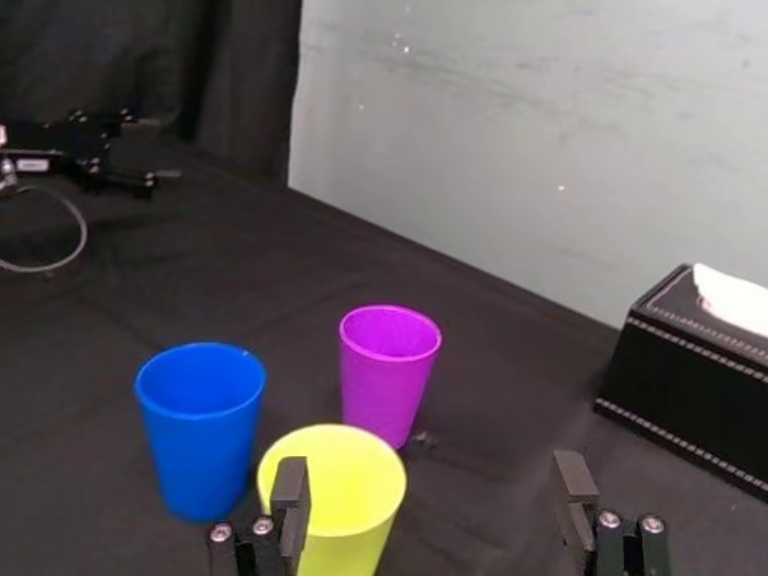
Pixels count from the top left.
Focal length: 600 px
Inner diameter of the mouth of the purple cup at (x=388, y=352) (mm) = 62
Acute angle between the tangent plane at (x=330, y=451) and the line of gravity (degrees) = 14
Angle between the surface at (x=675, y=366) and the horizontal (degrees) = 89
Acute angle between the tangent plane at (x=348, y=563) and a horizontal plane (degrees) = 82
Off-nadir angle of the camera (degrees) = 62
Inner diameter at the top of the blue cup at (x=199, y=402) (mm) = 61
